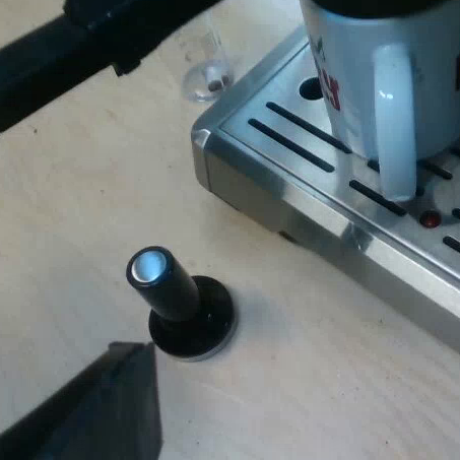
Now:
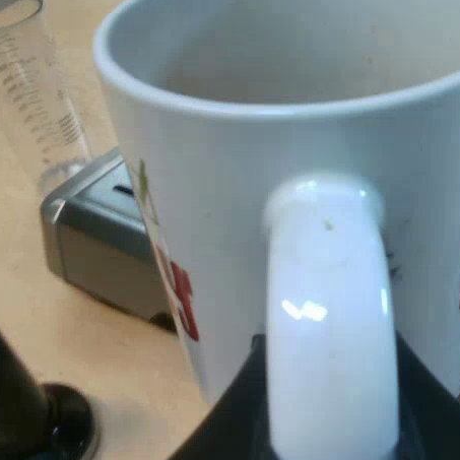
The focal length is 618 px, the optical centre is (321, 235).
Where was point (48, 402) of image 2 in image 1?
[199, 293]
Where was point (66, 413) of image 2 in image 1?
[214, 301]
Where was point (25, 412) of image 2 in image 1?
[188, 304]
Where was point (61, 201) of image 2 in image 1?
[207, 131]
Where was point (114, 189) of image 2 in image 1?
[249, 121]
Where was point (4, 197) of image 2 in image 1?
[157, 94]
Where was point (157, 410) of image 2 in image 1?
[279, 305]
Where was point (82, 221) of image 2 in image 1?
[224, 151]
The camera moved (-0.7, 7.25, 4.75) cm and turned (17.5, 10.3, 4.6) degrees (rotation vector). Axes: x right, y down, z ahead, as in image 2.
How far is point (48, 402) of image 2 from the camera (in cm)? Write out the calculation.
Same point in image 1: (199, 293)
Lens distortion: small
Without the rotation = (199, 293) rotated by (-17.5, -10.3, -4.6) degrees = (75, 522)
Disparity in y = 522 - 402 = 120 px
Pixels from centre = 522 - 235 = 287 px
Depth = (focal length · move down - pixels from centre · move ahead) / disparity = (618 · 7.25 - 287 · 4.75) / 120 = (4480.5 - 1363.25) / 120 = 3117.25 / 120 = 26.0 cm
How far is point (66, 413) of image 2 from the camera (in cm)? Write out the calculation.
Same point in image 1: (214, 301)
Lens distortion: small
Without the rotation = (214, 301) rotated by (-17.5, -10.3, -4.6) degrees = (93, 529)
Disparity in y = 529 - 413 = 116 px
Pixels from centre = 529 - 235 = 294 px
Depth = (focal length · move down - pixels from centre · move ahead) / disparity = (618 · 7.25 - 294 · 4.75) / 116 = (4480.5 - 1396.5) / 116 = 3084 / 116 = 26.6 cm
